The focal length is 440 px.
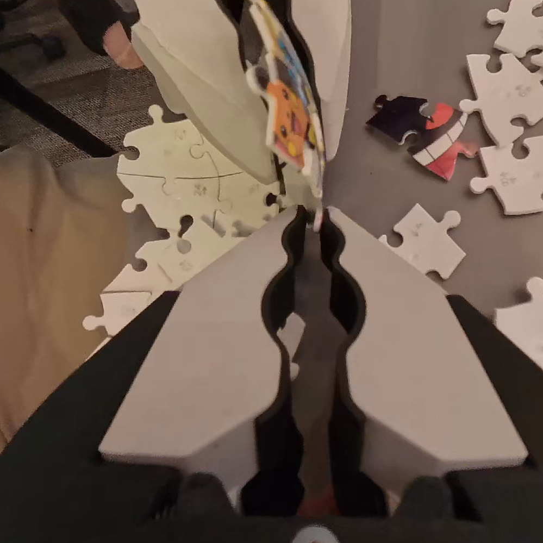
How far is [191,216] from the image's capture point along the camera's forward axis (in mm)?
186

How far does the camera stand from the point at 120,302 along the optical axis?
17.5cm

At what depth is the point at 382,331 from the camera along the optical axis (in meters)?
0.085

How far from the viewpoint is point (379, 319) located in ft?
0.287

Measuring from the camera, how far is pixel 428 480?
6.0cm

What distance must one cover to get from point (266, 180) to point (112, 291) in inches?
3.18

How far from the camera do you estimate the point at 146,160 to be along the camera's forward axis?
0.655 feet

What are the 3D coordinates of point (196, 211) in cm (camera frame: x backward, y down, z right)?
(-18.6, -2.6, -3.0)

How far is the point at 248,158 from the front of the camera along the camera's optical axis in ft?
0.435

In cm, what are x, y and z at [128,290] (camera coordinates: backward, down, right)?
(-17.7, 0.6, -5.4)

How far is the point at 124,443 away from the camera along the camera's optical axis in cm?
6.9

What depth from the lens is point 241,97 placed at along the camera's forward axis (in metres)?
0.123

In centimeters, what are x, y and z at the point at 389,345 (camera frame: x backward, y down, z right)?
(-8.1, 1.3, 2.3)
